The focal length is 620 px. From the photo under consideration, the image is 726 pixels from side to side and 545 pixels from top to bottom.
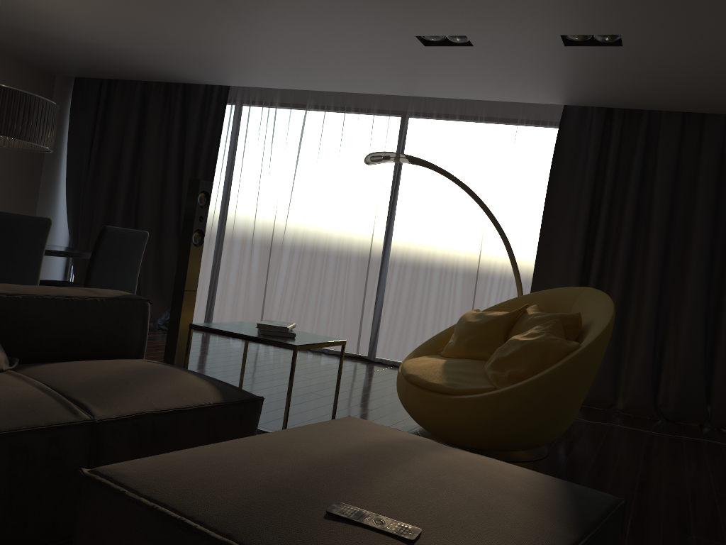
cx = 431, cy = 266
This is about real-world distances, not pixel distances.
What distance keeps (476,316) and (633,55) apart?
1940mm

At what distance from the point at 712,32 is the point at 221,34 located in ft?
11.1

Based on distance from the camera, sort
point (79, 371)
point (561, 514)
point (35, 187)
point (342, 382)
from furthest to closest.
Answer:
point (35, 187), point (342, 382), point (79, 371), point (561, 514)

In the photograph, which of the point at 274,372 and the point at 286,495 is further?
the point at 274,372

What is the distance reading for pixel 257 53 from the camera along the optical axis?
5.01 meters

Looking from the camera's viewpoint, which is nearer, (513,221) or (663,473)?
(663,473)

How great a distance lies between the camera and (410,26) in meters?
4.00

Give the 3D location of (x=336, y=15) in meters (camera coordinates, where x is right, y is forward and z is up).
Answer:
(-0.61, 4.00, 1.60)

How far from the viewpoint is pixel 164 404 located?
6.90ft

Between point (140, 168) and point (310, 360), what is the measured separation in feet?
9.92

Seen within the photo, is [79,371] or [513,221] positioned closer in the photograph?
[79,371]

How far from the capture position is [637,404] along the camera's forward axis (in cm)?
519

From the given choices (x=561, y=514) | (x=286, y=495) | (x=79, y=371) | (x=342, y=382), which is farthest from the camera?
(x=342, y=382)

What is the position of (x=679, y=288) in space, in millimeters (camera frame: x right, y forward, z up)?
(2037, 5123, -182)

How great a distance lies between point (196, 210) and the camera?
10.6ft

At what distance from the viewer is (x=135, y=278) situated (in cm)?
418

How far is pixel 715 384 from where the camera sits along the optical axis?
5.04 metres

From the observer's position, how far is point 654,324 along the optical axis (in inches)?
201

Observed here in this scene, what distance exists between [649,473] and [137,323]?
281 centimetres

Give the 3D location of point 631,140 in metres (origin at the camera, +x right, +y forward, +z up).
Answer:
(1.68, 5.25, 1.06)

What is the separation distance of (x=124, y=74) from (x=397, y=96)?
2.77 meters

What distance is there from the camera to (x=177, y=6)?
13.8 ft

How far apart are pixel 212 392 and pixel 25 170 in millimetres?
5669
